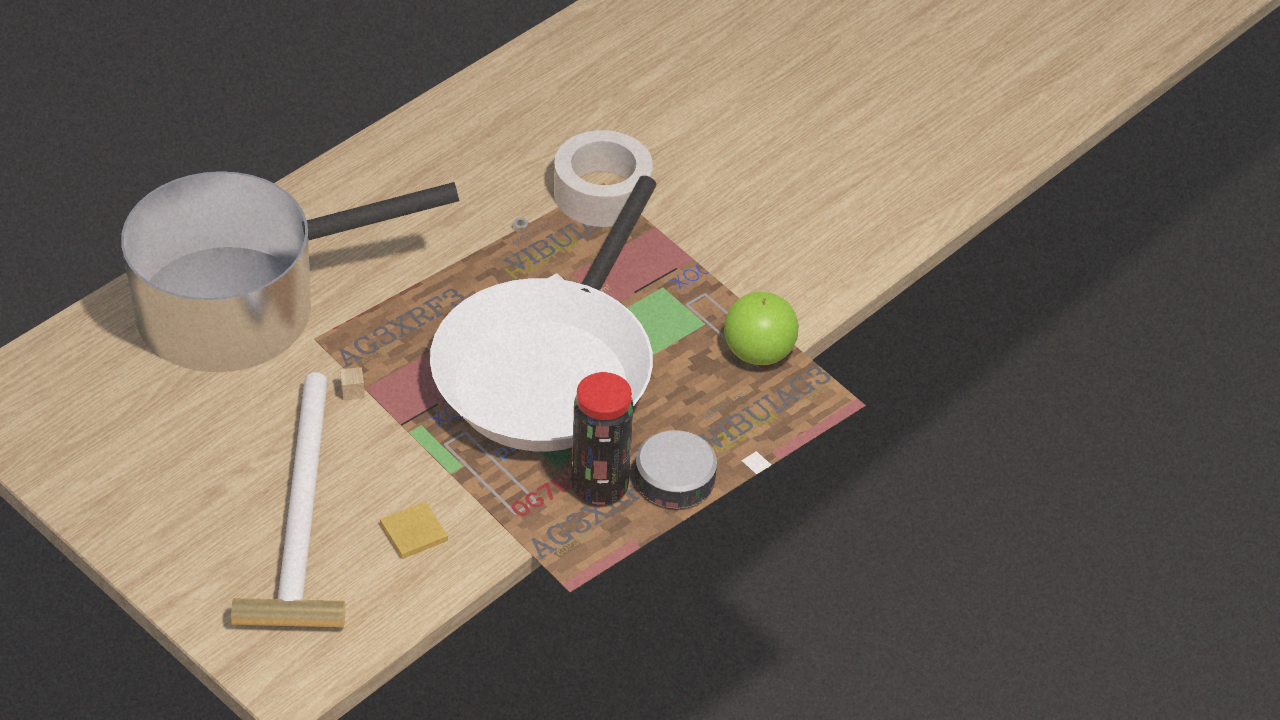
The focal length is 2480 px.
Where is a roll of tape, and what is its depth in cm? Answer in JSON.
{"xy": [598, 158], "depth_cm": 292.7}
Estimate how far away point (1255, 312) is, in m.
3.882
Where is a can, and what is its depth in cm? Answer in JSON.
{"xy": [675, 469], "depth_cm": 258.3}
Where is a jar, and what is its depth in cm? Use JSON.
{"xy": [602, 438], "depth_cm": 250.8}
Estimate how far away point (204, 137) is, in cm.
405.6
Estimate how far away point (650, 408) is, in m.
2.687
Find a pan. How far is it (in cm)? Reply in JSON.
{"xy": [541, 347], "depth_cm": 273.7}
